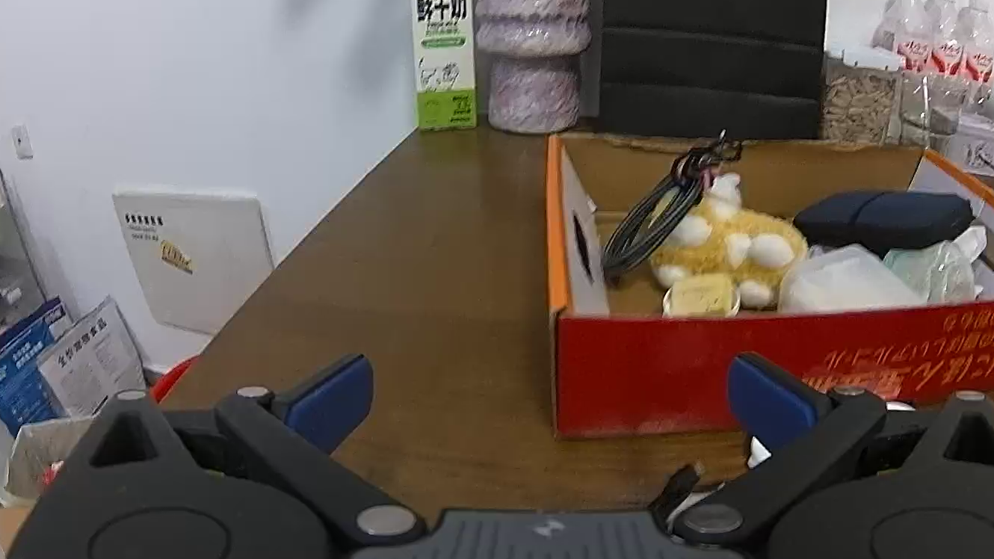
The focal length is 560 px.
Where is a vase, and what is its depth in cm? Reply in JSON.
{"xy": [533, 4], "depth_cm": 57.0}
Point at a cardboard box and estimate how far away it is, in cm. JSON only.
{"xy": [632, 368], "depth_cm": 21.7}
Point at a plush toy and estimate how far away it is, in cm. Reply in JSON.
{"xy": [720, 237], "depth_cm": 32.1}
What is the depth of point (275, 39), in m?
0.747
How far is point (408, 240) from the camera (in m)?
0.418
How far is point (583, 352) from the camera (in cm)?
21.4
